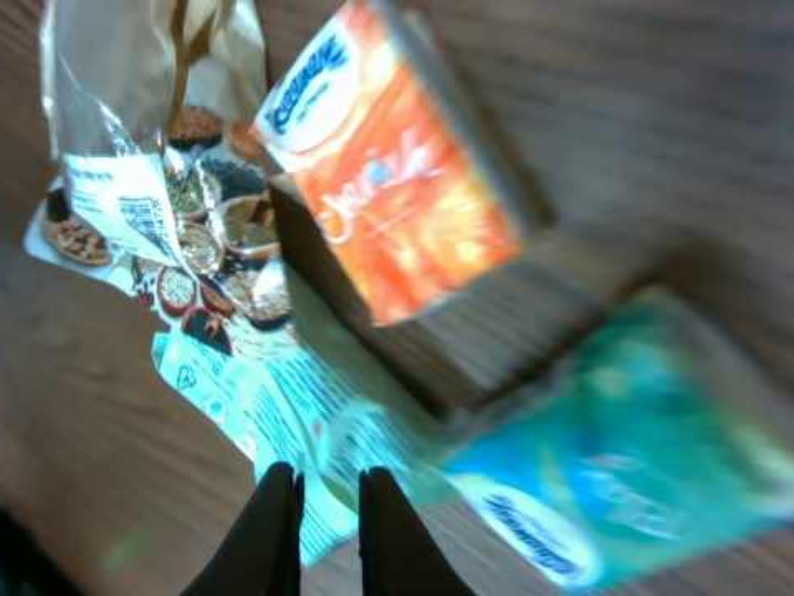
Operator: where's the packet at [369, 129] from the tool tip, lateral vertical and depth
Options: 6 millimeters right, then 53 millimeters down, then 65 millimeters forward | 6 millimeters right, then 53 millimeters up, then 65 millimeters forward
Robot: 6 millimeters right, then 53 millimeters up, then 65 millimeters forward
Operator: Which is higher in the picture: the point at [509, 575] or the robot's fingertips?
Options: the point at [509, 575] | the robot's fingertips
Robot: the robot's fingertips
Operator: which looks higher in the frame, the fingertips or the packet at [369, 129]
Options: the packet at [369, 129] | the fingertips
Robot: the packet at [369, 129]
